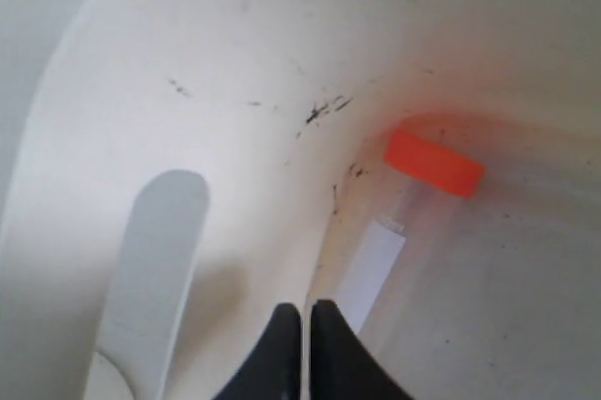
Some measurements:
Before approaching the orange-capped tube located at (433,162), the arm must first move 47mm right and 26mm up.
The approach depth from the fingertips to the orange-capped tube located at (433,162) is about 66mm.
